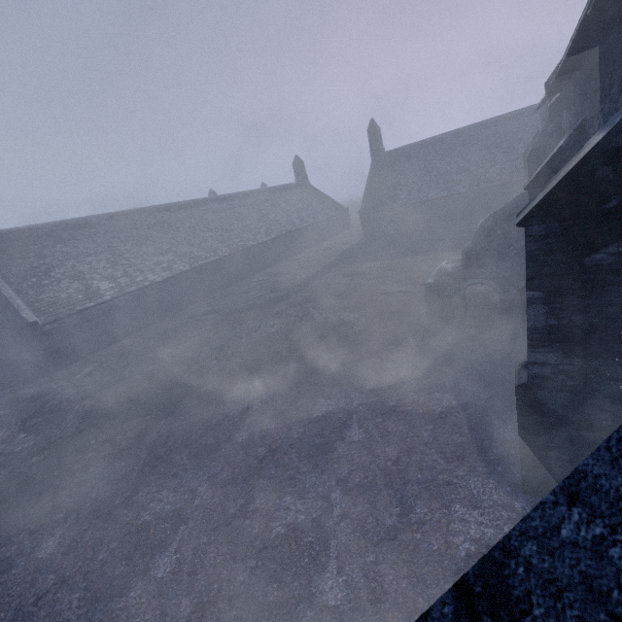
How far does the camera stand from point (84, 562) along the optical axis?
6.44 metres

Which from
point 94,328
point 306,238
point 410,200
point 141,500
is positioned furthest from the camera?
point 306,238

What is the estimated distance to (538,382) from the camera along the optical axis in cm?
464

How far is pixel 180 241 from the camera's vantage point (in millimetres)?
28875

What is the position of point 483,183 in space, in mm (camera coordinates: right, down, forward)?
(16771, -12424, 30234)

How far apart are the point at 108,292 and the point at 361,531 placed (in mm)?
22914

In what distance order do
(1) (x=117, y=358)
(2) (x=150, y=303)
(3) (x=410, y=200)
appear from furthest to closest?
(3) (x=410, y=200), (2) (x=150, y=303), (1) (x=117, y=358)

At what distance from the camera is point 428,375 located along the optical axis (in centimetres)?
943

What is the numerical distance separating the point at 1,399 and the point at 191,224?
20816mm

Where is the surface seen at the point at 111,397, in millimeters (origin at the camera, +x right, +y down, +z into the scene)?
(-8649, 3767, 13469)

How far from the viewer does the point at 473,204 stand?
102 ft

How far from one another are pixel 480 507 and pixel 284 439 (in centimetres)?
469

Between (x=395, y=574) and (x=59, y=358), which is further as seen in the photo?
(x=59, y=358)

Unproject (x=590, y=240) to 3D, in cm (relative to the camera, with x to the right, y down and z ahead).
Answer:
(329, -83, 366)

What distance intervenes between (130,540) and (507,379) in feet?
32.2

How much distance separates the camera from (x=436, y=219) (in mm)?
33438

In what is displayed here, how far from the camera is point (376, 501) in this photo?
6086 millimetres

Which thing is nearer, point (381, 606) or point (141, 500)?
point (381, 606)

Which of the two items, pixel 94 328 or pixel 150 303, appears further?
pixel 150 303

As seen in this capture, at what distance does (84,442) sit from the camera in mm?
10680

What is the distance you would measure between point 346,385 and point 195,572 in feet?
19.4

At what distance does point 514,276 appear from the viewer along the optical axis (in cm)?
1103

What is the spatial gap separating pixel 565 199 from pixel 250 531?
24.5 feet
